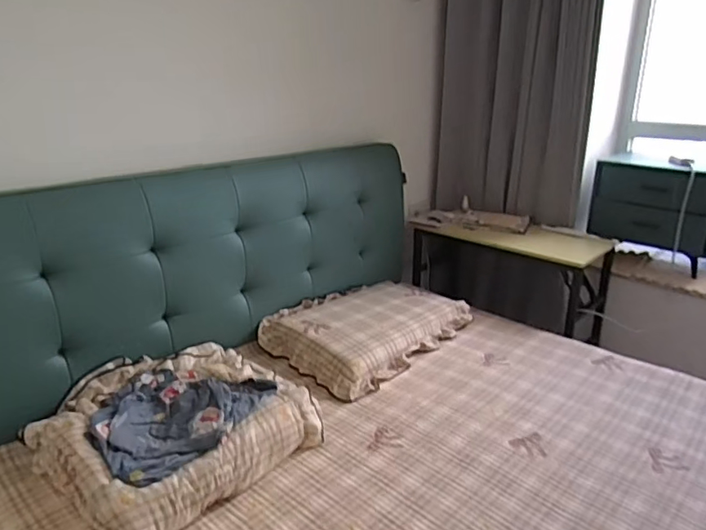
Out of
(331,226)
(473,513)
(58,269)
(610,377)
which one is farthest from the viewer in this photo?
(331,226)

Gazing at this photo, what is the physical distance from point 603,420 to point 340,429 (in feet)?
2.391

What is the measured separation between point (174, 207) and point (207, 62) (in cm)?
111.7

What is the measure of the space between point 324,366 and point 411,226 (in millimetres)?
948

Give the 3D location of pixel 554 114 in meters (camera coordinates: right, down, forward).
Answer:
(0.853, -0.640, 2.284)

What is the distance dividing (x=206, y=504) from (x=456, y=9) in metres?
2.187

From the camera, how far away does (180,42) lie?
7.373 feet

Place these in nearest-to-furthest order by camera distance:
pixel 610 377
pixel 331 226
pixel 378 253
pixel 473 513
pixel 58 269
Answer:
pixel 473 513
pixel 58 269
pixel 610 377
pixel 331 226
pixel 378 253

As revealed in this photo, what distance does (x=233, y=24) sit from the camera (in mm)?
2275

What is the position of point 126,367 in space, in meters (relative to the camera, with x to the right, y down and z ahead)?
(-0.627, 0.284, 1.460)

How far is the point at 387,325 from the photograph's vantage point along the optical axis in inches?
71.65

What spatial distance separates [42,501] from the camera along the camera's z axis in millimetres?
1174

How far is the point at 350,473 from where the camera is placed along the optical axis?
4.266 feet

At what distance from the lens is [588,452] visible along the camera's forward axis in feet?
4.640

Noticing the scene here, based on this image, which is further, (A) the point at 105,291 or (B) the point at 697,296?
(B) the point at 697,296

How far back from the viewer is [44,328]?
1324mm

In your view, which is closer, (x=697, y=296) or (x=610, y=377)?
(x=610, y=377)

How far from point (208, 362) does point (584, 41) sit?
6.114 feet

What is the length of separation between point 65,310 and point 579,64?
2064 millimetres

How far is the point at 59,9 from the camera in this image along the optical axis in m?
1.952

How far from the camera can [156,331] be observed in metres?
1.529

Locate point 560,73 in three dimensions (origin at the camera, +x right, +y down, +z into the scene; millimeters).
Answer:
(856, -797, 2223)

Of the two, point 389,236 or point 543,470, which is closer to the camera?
point 543,470
